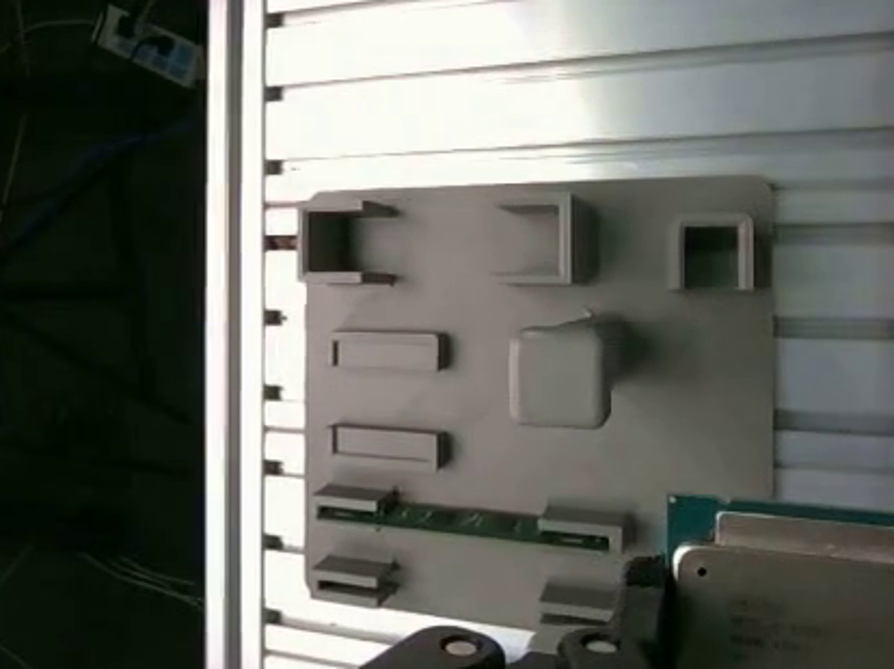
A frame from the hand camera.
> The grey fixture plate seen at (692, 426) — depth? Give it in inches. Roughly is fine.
The distance from the camera to the grey fixture plate seen at (692, 426) is 14 in.
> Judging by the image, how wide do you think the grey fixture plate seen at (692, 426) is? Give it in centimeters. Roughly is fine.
The breadth of the grey fixture plate seen at (692, 426) is about 20 cm.
